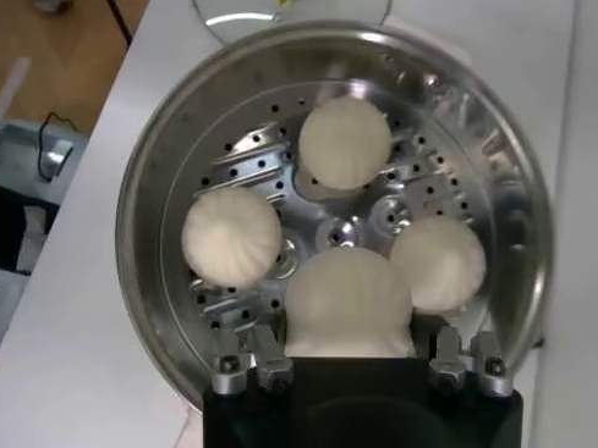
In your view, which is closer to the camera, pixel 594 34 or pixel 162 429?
pixel 162 429

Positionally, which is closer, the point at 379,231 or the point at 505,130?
the point at 505,130

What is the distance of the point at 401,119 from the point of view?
0.36 metres

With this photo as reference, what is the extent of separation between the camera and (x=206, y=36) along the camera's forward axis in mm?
544

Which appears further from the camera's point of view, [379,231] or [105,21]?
[105,21]

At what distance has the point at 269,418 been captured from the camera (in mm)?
133

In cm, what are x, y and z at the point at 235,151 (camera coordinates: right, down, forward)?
(-5.4, -6.2, 35.0)

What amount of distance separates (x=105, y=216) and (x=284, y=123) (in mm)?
261

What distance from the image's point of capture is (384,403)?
135 mm

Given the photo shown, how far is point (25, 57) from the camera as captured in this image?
1.37 m

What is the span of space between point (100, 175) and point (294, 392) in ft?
1.44

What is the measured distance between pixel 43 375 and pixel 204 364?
24.8cm

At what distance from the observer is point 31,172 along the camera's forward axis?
1.09m

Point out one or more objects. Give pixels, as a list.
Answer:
- held baozi (349, 304)

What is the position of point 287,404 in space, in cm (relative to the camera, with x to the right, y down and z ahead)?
(-0.4, 6.3, 13.9)

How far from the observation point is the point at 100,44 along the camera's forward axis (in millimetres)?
1396

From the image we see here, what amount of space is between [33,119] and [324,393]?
149.9 cm

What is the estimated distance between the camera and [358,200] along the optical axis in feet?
1.13
